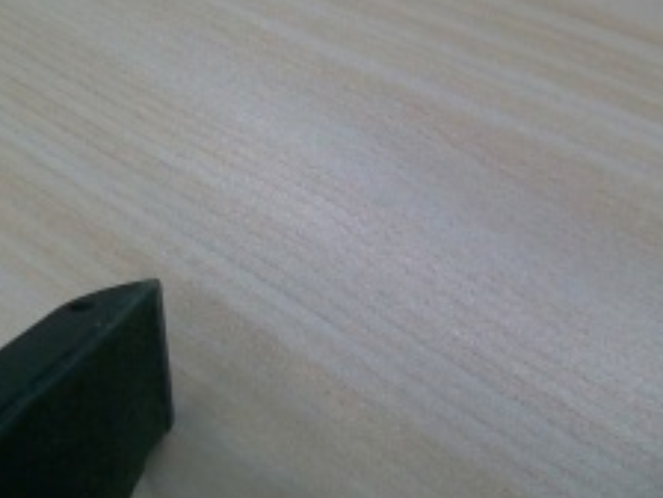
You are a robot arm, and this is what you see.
Input: I'd like the distance from the camera to pixel <184, 466>. Roughly is fine.
Output: Looks like 0.10 metres.
Input: How far apart, point to point, are pixel <93, 229> and pixel <306, 333>? Roughly is fine.
Output: approx 0.04 metres
Input: Figure out whether pixel <614, 431> or pixel <4, 265> is nearer the camera.
Output: The closer one is pixel <614, 431>.
Input: How far does pixel <93, 229> lie from the point of view of this shot? Roughly is fine.
Output: The depth is 0.12 metres.
Input: If you stretched a string from pixel <614, 431> straight to pixel <4, 265>, how long would it be? Roughly is fine.
Output: Just about 0.11 metres.
Input: Give the 3D distance separating pixel <433, 413> and pixel <184, 466>. Roughly is fine.
Output: That's roughly 0.04 metres.
Input: Tell me the distance from the viewpoint to pixel <217, 493>. Roughly is fine.
Output: It's about 0.10 metres away.
Input: What distance is pixel <433, 413> from the camera at? Roughly is fine.
Output: About 0.10 metres from the camera.
